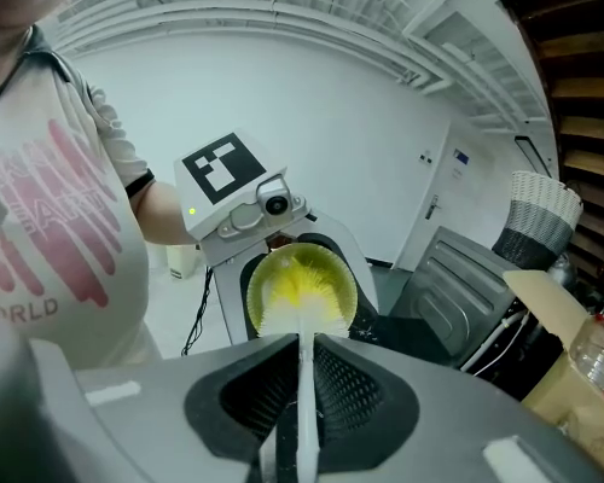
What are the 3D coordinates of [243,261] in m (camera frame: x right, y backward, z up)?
(-0.046, -0.140, -0.016)

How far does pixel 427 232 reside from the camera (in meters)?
2.172

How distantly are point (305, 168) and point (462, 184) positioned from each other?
6.995 ft

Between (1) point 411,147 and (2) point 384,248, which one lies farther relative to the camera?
(2) point 384,248

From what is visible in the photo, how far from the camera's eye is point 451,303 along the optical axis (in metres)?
0.604

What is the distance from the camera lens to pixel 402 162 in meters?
1.847

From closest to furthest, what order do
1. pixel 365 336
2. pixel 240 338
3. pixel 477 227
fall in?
pixel 240 338 → pixel 365 336 → pixel 477 227

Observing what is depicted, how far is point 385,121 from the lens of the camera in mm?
1670

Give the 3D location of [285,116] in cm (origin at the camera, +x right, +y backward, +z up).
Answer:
(-17.0, -161.3, 124.1)

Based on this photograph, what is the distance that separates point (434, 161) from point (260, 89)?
2130 millimetres

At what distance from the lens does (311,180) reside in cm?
187.3

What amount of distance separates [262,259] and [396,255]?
99.96 inches

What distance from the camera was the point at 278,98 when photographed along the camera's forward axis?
5.055 ft

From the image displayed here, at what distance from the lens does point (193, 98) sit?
143.9 cm

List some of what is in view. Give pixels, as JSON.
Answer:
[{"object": "white bottle brush", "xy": [305, 306]}]

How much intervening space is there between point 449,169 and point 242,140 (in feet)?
9.004

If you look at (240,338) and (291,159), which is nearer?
(240,338)

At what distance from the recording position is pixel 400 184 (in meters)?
1.941
